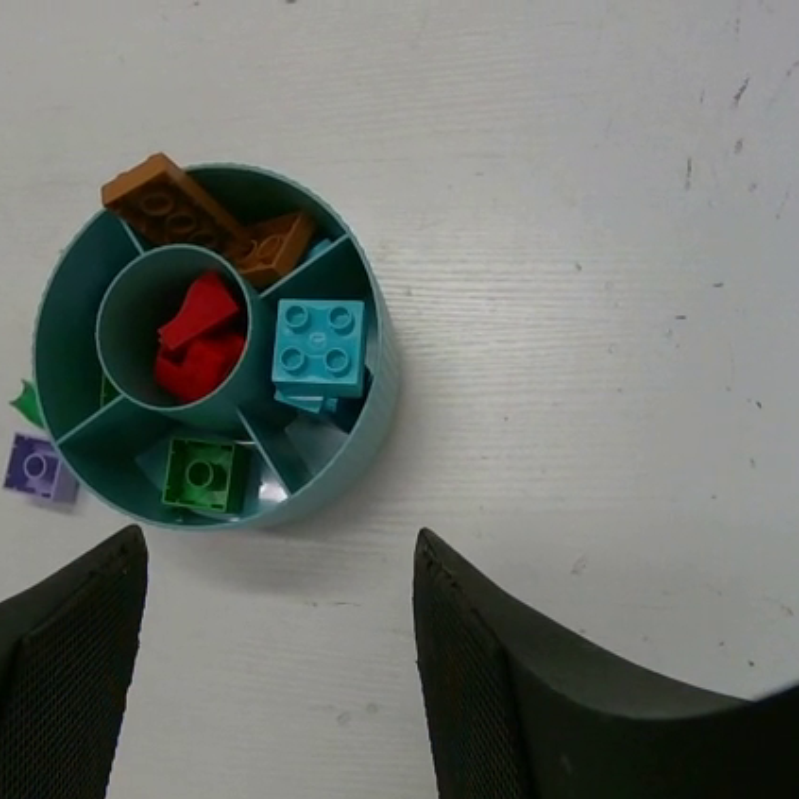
**Toward the small green lego at (208, 471): must the purple lego at (36, 473) shift left or right in the frame?**
right

**Does the small green lego at (208, 471) need to move down or up in the image so that it reaches the brown lego at (153, 197)?**
up

**Is the hand placed to the right of the brown lego at (153, 197)? Return a boolean.**
true

**If someone slid the brown lego at (153, 197) over to the purple lego at (36, 473), would it travel up or down in the frame?**
down

